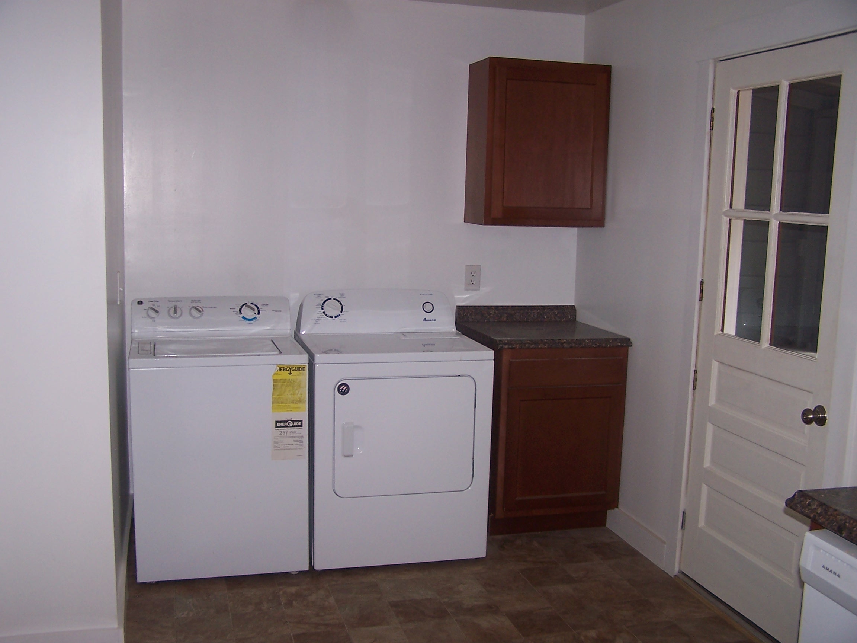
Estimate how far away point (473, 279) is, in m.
4.653
